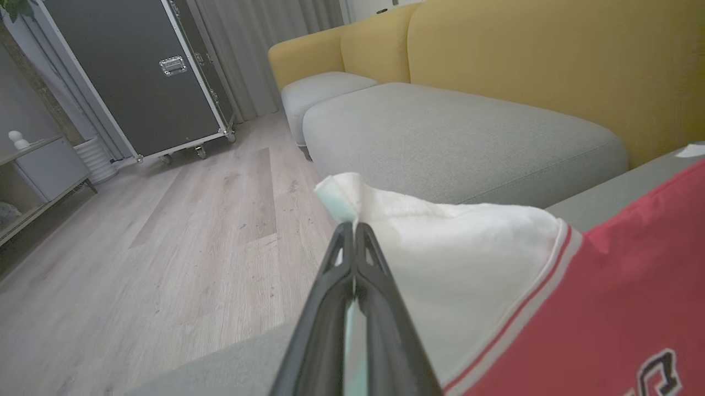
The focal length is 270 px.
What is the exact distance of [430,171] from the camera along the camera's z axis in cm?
51.9

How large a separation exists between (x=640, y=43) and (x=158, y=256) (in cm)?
163.6

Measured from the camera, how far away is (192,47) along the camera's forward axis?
1938mm

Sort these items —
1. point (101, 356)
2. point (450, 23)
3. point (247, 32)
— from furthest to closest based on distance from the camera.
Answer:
point (247, 32) → point (450, 23) → point (101, 356)

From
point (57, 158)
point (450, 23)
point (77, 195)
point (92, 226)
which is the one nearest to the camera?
point (450, 23)

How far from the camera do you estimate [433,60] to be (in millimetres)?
1170

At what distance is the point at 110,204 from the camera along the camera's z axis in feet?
6.035

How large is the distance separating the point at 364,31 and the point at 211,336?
74.35 inches

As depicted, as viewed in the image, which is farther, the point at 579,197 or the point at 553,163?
the point at 553,163

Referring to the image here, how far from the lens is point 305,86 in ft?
6.207

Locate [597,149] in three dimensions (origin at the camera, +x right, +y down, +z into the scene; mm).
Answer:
(480, -118, 510)

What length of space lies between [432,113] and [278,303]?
0.715m

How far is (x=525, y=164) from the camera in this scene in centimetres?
49.3

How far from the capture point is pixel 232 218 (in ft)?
4.208

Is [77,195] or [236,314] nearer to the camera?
[236,314]

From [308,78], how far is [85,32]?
148.2 cm

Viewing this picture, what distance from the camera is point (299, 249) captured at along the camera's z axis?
0.986 metres

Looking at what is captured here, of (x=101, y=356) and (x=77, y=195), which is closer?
(x=101, y=356)

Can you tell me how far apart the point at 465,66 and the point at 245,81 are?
274.0 centimetres

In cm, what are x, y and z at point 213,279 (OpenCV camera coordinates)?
(-48.9, 24.7, 94.5)

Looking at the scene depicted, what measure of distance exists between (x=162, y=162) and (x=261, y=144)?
104.3 cm

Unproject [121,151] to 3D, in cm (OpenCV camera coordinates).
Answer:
(-256.7, -65.2, 290.7)

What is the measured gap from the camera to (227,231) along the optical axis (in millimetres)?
1197
